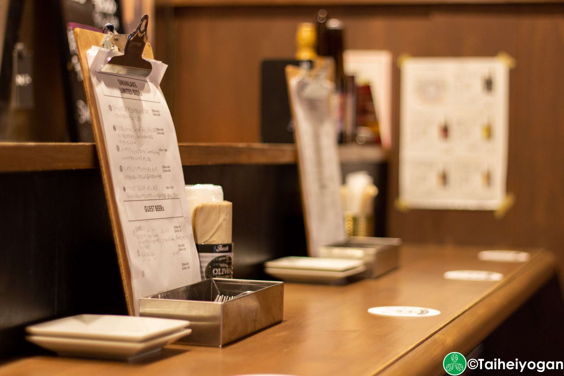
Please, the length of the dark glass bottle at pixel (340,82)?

Estimated 26.1 cm.

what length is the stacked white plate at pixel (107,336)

Looks like 15.6 cm.

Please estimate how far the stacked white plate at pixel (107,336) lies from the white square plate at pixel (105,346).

approx 0.9 cm

